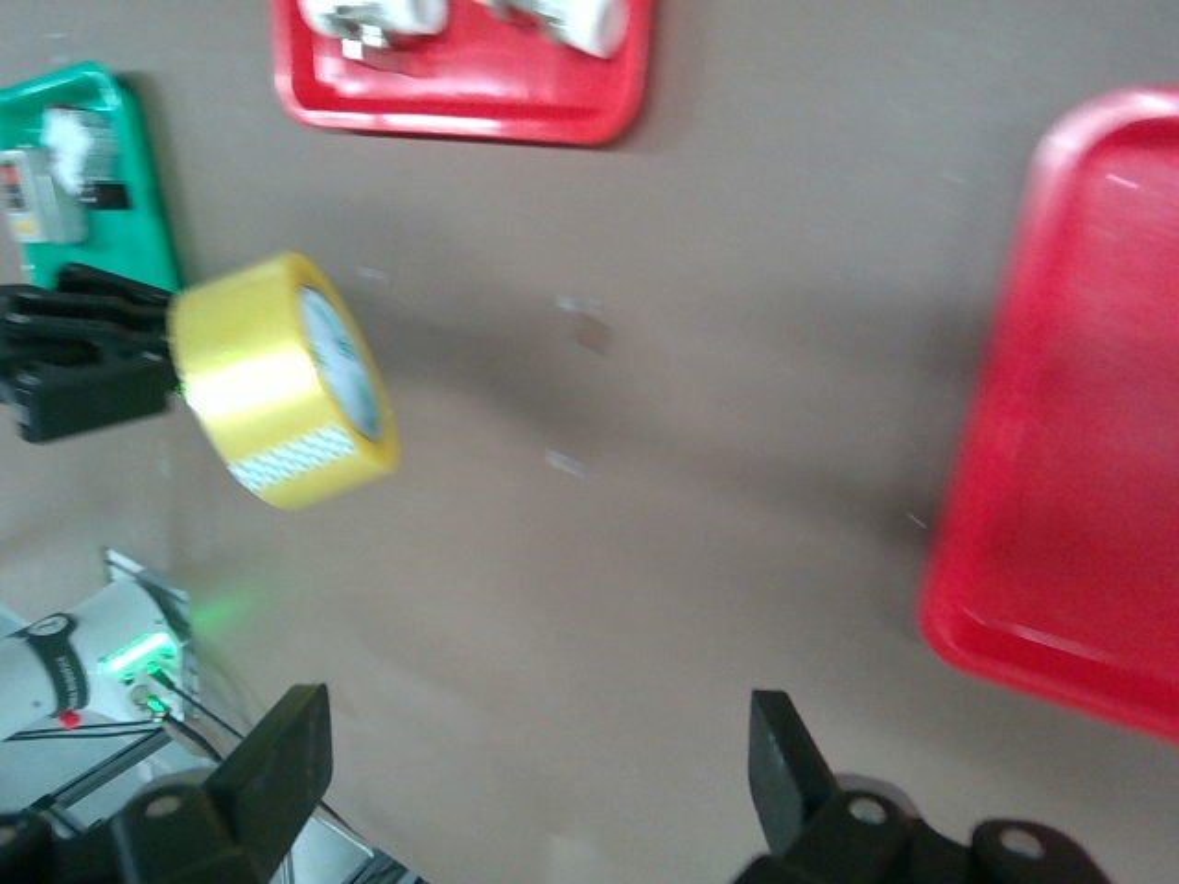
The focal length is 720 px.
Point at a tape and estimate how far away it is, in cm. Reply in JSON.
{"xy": [282, 385], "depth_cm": 24.7}
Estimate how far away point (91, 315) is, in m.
0.334
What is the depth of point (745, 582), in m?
0.539
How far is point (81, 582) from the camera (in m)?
1.115
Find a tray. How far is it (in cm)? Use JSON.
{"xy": [1078, 444], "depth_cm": 40.4}
